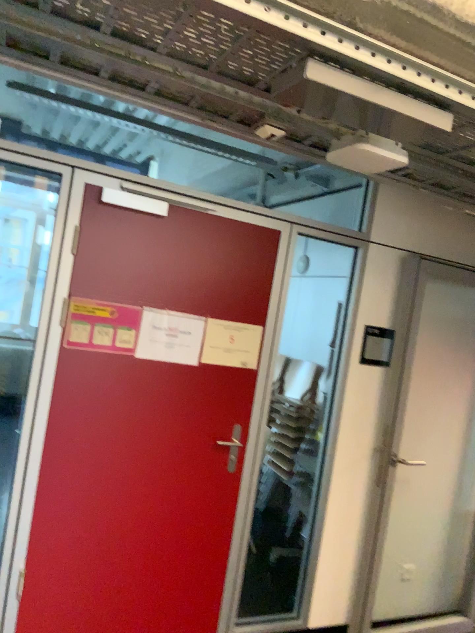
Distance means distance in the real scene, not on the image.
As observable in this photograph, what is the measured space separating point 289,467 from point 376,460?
1.70 m

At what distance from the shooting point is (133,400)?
231 centimetres

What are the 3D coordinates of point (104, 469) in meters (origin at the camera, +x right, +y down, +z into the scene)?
(-0.57, 0.69, 2.27)

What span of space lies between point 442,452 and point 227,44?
2607 mm

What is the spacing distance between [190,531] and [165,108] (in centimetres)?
184

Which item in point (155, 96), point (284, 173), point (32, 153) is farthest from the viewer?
point (284, 173)

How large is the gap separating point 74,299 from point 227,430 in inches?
37.0

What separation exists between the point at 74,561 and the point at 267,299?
4.69 feet

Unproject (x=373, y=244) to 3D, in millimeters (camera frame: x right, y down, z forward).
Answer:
(726, -344, 2801)

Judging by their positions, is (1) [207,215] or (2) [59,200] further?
(1) [207,215]

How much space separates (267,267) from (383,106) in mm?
1256

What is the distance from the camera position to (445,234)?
2957mm

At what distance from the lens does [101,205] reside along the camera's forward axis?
221cm

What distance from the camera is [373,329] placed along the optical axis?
110 inches

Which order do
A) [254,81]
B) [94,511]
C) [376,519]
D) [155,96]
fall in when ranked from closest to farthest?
[254,81]
[155,96]
[94,511]
[376,519]

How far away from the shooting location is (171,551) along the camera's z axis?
7.94 feet

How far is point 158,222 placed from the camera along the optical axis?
2311 mm

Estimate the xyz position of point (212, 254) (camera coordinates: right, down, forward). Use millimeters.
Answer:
(-110, -253, 2430)

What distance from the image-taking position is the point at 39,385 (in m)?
2.15

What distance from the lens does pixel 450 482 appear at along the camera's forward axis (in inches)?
122

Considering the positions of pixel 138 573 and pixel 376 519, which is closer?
pixel 138 573

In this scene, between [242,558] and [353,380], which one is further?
[353,380]

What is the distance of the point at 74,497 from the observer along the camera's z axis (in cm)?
223
